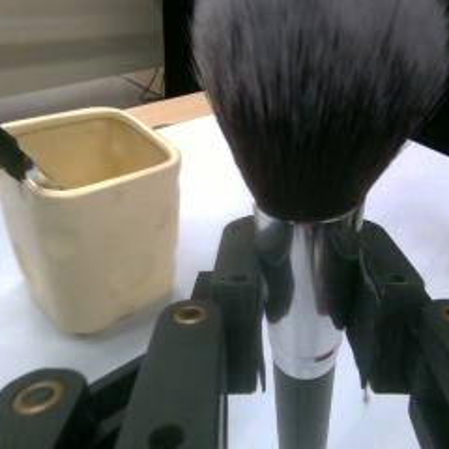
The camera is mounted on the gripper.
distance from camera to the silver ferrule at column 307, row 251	8.0 cm.
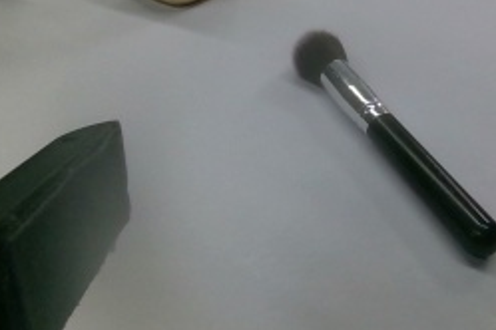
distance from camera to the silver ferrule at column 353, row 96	23.2 cm.
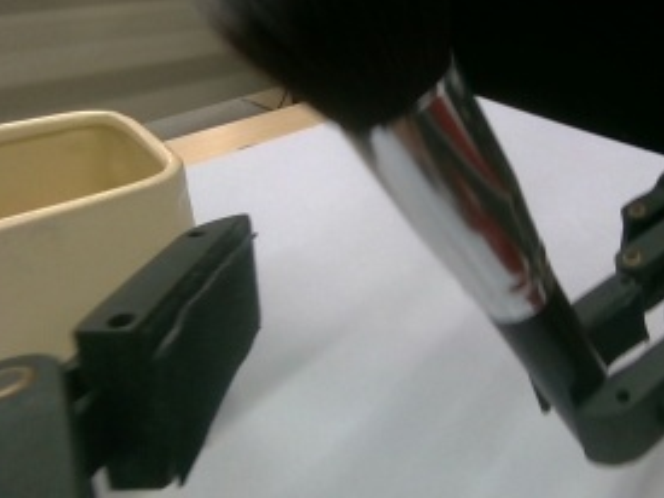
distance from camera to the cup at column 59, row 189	22.3 cm.
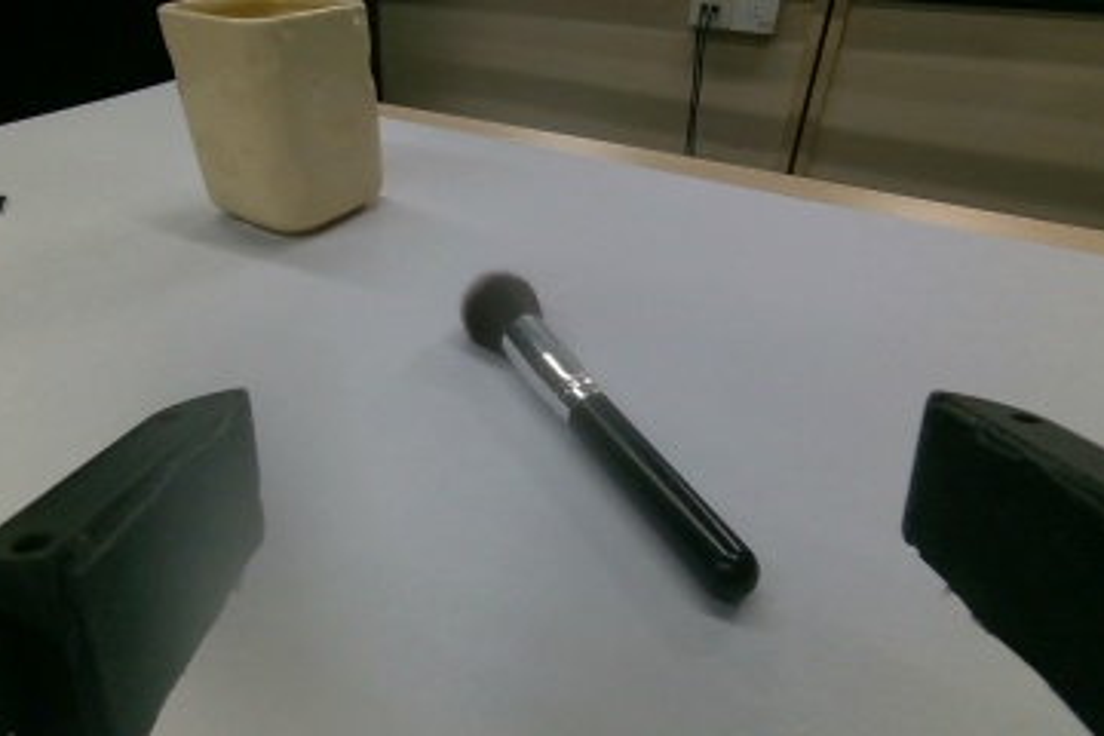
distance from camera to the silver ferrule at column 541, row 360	24.5 cm.
